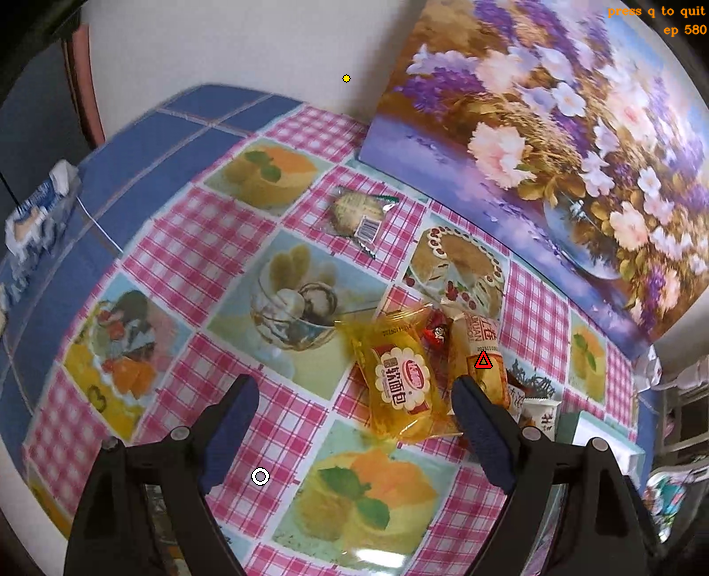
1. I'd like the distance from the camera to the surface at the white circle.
Roughly 16.1 cm.
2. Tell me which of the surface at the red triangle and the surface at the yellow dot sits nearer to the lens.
The surface at the red triangle is closer.
